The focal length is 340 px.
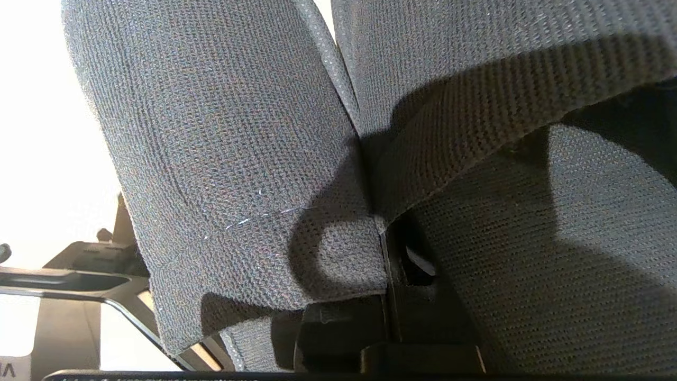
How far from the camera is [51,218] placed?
0.562 metres

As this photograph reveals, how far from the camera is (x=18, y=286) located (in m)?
0.333

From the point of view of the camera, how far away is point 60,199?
1.836ft

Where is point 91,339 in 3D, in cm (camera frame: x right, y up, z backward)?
(-23.7, -14.1, -32.0)

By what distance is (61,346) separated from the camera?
322 mm

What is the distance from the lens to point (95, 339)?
320 millimetres

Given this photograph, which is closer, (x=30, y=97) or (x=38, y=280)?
(x=38, y=280)

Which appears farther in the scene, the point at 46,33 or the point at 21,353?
the point at 46,33

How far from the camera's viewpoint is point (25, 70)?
0.549 m

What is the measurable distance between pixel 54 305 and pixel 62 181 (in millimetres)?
327

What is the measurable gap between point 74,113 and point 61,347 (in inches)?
15.58

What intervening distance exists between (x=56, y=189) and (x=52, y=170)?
0.032 meters

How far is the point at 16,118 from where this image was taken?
21.84 inches

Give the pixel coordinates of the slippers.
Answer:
[222,148]

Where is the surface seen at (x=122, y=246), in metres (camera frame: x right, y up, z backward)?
(-0.306, -0.077, -0.475)

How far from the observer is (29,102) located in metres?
0.552

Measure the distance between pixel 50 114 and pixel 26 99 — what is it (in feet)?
0.151
